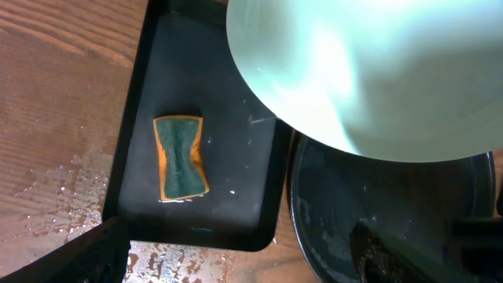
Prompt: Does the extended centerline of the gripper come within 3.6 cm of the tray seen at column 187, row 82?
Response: no

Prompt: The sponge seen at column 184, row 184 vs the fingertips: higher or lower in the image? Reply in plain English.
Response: In the image, the sponge seen at column 184, row 184 appears higher than the fingertips.

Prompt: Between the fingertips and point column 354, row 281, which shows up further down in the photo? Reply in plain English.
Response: In the photo, point column 354, row 281 appears further down.

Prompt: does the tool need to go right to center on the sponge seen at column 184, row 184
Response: no

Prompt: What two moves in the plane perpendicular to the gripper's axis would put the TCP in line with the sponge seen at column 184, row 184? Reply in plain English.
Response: The sideways and vertical offset from the gripper's axis to the sponge seen at column 184, row 184 is 6.3 cm to the left and 10.8 cm down.

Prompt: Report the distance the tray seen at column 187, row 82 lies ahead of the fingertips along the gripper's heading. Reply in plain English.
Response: The gripper's remaining advance to be level with the tray seen at column 187, row 82 is 25.2 cm.

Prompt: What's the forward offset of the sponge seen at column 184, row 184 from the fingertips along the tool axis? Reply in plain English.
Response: The approach-axis offset between the TCP and the sponge seen at column 184, row 184 is 17.5 cm.

